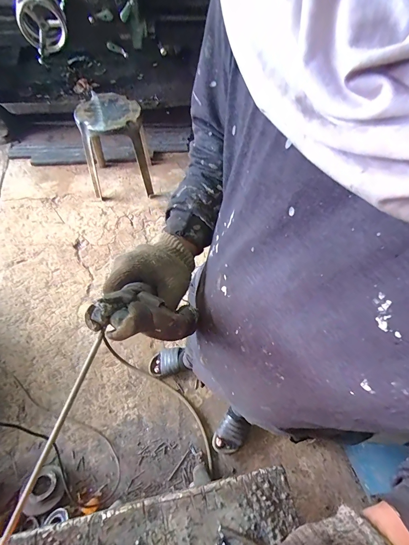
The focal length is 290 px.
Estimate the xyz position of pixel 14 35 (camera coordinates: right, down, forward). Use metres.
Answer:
(-1.009, -1.262, 1.520)

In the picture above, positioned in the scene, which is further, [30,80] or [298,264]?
[30,80]

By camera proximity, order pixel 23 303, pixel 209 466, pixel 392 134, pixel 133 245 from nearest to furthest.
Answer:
pixel 392 134
pixel 209 466
pixel 23 303
pixel 133 245

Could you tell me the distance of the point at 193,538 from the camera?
10.46 inches

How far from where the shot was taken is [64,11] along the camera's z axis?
1365mm

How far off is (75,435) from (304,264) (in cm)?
119.4

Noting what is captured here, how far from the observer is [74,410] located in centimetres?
111.0

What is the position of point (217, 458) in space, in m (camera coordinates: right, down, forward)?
(0.047, 0.679, 1.044)

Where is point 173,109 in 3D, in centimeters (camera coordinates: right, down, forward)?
(-20.8, -111.2, 194.7)

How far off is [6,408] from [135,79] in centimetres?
217.0

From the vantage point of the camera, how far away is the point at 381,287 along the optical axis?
17.3 cm

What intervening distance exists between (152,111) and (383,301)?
6.445 feet

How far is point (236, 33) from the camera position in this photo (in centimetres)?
19.5

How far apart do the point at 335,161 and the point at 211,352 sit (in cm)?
22.6

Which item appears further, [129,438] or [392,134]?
[129,438]

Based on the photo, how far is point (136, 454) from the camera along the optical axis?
1.048m

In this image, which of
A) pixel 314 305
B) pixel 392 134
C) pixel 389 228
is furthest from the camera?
pixel 314 305

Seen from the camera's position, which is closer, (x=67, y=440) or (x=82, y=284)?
(x=67, y=440)

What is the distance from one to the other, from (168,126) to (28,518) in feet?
6.997

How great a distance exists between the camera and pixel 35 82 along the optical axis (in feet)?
6.037

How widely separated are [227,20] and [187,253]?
0.746 feet

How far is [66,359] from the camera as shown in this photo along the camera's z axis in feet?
3.953

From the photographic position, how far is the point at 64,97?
1.759 metres
